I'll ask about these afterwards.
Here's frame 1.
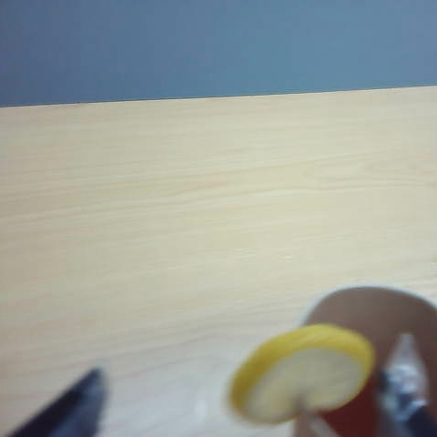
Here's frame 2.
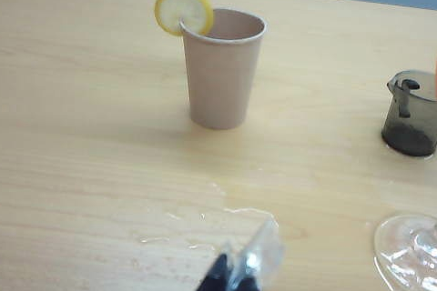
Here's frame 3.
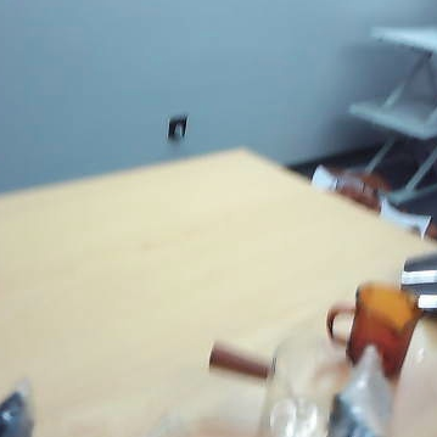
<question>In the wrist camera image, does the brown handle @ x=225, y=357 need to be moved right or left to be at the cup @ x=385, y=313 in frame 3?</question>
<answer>Right</answer>
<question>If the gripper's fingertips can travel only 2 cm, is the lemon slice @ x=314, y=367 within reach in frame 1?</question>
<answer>No</answer>
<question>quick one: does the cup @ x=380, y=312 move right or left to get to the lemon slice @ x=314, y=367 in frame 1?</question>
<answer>Left</answer>
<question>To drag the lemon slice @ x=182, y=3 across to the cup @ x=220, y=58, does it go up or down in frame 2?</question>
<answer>Down</answer>
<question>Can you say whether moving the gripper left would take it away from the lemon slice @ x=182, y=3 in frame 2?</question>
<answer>No</answer>
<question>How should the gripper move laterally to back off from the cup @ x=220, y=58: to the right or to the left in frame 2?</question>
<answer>Right</answer>
